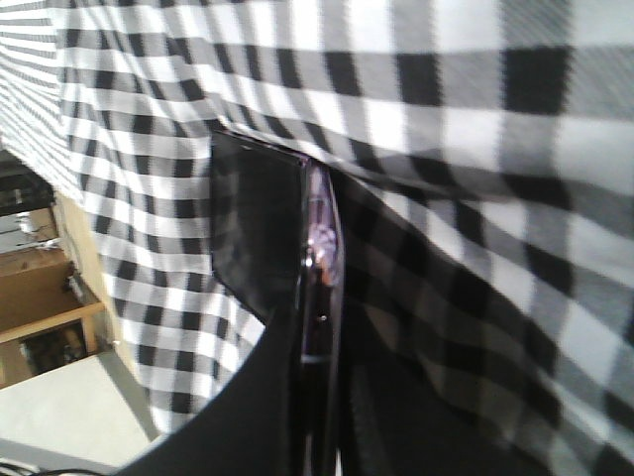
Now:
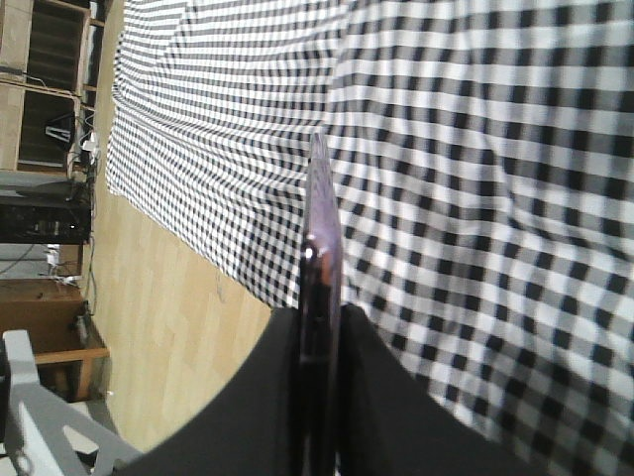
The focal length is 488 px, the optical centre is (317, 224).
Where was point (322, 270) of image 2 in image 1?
moved
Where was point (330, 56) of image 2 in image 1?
out of view
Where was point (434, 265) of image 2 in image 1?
[166, 211]
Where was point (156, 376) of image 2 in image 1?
hidden
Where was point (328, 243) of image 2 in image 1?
moved
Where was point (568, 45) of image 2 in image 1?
out of view
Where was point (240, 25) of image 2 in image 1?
out of view
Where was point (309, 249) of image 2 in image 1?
moved
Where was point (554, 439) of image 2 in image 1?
hidden
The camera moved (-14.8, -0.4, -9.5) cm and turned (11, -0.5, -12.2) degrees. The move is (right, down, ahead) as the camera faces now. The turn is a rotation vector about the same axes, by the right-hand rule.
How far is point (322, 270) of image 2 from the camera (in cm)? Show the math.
Same point in image 1: it moved, so can't triangulate
Depth by eye ≈ 10.4 cm
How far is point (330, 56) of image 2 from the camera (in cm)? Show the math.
Same point in image 1: out of view, so can't triangulate
Depth by eye ≈ 56.1 cm
